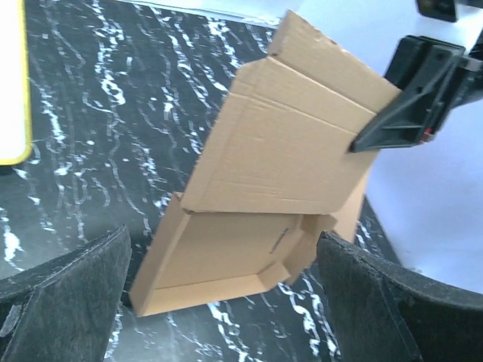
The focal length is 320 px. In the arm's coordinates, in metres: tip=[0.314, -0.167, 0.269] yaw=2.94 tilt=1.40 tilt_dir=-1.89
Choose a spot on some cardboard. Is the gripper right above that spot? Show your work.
Cardboard: at (276, 179)
Where the gripper would land: (83, 305)
Error right in the picture ≈ 0.097 m
Error up in the picture ≈ 0.093 m
Picture right, in the arm's axes = (cos(yaw), sin(yaw)) = (cos(2.94), sin(2.94)) = (-0.980, 0.200)
Picture up, in the arm's axes = (-sin(yaw), cos(yaw)) = (-0.200, -0.980)
Move = error right * picture right + error up * picture up = 0.097 * (-0.980, 0.200) + 0.093 * (-0.200, -0.980) = (-0.114, -0.072) m
New position = tip + move = (0.314, -0.167) + (-0.114, -0.072) = (0.200, -0.239) m
Length of the move = sqrt((-0.114)^2 + (-0.072)^2) = 0.135 m
Lined up (within 0.02 m)? 0.135 >= 0.02, so no
